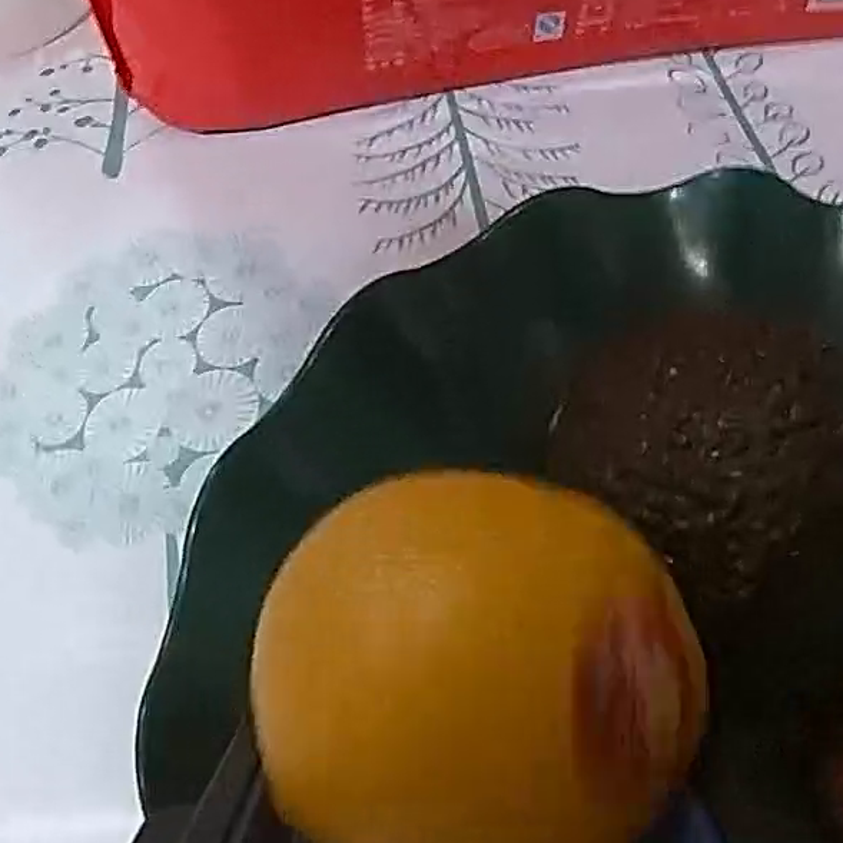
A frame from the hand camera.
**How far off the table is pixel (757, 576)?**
5.6 centimeters

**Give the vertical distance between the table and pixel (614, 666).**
8.3 centimeters

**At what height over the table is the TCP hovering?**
3.4 centimeters

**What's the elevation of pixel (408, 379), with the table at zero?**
2.0 centimeters

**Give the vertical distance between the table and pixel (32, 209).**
0.0 centimeters

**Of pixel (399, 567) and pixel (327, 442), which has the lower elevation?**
pixel (327, 442)

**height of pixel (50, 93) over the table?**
0.0 centimeters

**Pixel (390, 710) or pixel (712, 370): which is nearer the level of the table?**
pixel (712, 370)

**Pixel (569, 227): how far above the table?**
2.6 centimeters

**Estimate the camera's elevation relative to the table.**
16.7 centimeters

